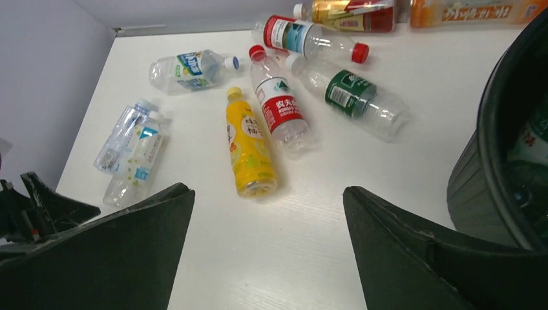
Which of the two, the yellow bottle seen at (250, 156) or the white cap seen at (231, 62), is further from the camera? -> The white cap.
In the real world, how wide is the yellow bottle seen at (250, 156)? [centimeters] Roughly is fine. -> 6 cm.
